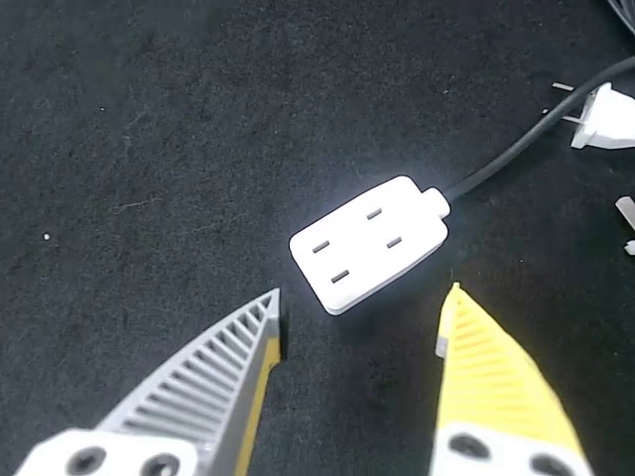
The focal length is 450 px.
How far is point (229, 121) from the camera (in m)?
0.19
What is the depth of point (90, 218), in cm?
18.2
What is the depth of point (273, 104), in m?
0.19
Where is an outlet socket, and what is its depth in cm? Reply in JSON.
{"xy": [369, 243], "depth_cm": 15.1}
